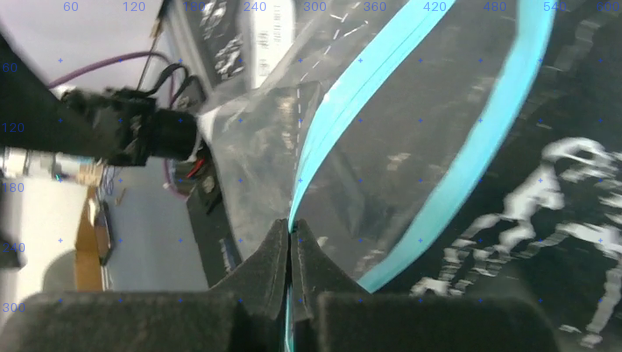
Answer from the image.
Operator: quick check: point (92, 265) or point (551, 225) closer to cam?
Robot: point (551, 225)
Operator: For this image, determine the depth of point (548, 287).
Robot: 18.1 cm
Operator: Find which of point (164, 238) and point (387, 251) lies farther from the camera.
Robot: point (164, 238)
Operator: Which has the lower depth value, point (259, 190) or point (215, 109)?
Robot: point (259, 190)
